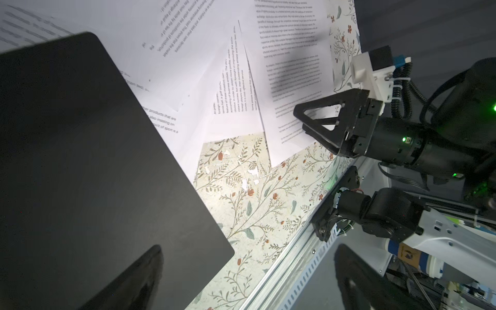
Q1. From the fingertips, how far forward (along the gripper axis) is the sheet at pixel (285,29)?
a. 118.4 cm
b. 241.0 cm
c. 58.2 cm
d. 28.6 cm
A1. d

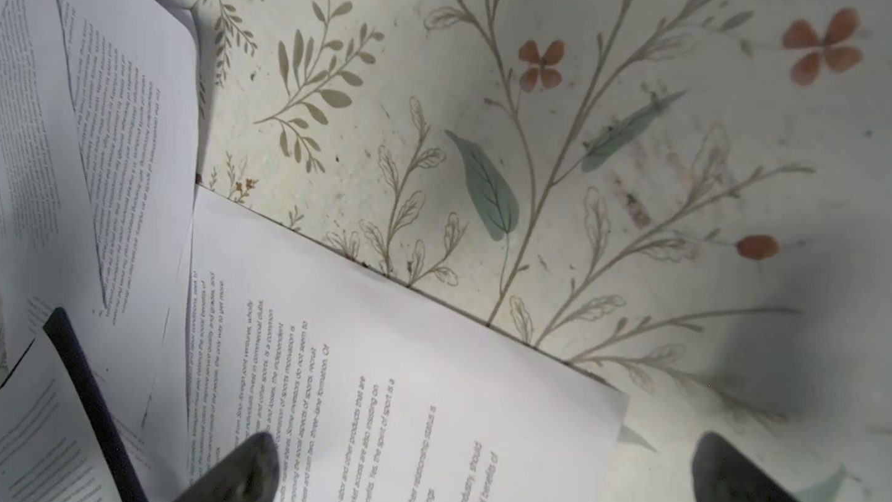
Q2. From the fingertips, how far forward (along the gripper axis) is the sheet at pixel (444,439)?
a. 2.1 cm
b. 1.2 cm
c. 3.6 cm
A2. c

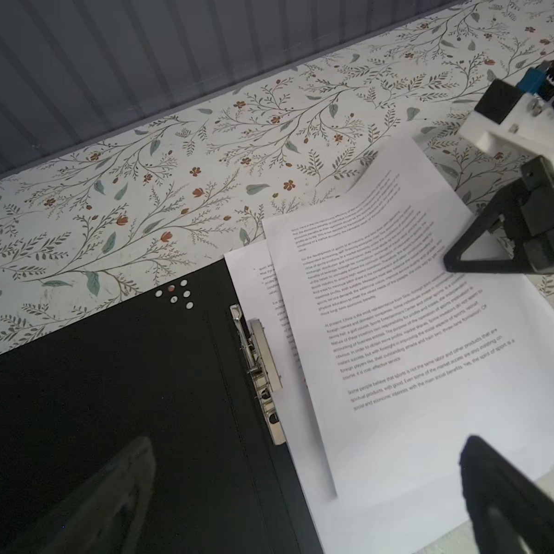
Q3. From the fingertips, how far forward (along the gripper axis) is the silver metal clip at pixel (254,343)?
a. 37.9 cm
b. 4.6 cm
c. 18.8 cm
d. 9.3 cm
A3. c

